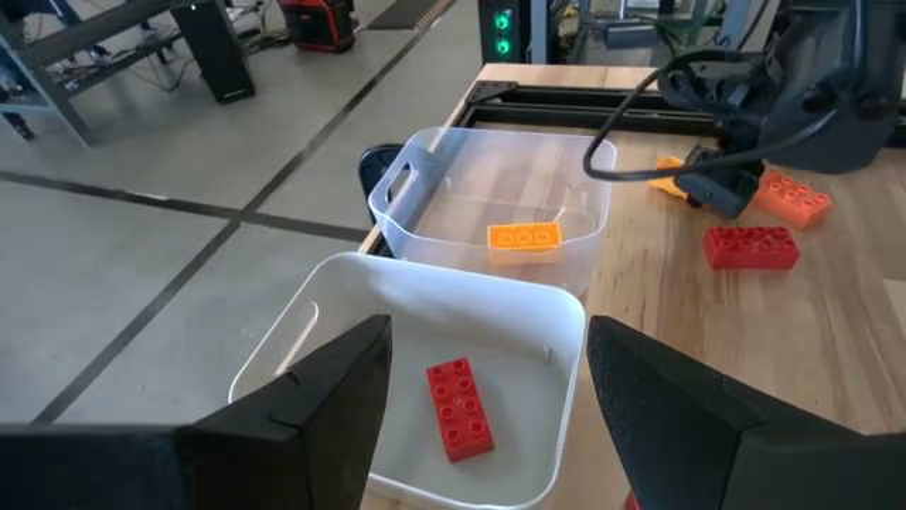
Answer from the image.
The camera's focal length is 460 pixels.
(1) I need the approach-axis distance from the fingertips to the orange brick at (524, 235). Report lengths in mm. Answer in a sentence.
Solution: Looking down the gripper's axis, the fingertips are behind the orange brick at (524, 235) by 291 millimetres.
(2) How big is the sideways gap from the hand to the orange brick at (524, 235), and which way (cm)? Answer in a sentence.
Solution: The left/right gap between the gripper fingers and the orange brick at (524, 235) measures 4.9 centimetres right.
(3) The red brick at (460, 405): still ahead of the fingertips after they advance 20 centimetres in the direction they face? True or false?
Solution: false
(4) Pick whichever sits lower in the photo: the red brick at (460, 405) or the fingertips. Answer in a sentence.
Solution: The red brick at (460, 405) is lower in the photo.
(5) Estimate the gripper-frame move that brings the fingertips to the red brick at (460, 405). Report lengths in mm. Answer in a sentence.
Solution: Measured from the fingertips in the gripper frame, the red brick at (460, 405) lies 8 millimetres left, 139 millimetres down and 156 millimetres forward.
